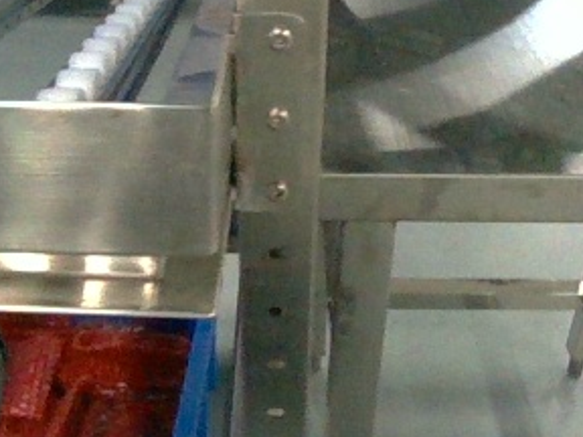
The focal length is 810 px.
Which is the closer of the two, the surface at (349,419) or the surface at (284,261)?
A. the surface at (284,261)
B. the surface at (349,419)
A. the surface at (284,261)
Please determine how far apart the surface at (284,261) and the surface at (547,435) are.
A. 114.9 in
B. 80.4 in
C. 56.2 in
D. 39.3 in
D. 39.3 in
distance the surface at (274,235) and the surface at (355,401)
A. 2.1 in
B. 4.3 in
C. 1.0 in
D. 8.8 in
D. 8.8 in
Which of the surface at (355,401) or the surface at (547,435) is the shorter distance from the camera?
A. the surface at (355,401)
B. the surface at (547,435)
A. the surface at (355,401)
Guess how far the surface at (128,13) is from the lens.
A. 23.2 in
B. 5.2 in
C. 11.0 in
A. 23.2 in
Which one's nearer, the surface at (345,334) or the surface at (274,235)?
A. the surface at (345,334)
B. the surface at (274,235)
B. the surface at (274,235)
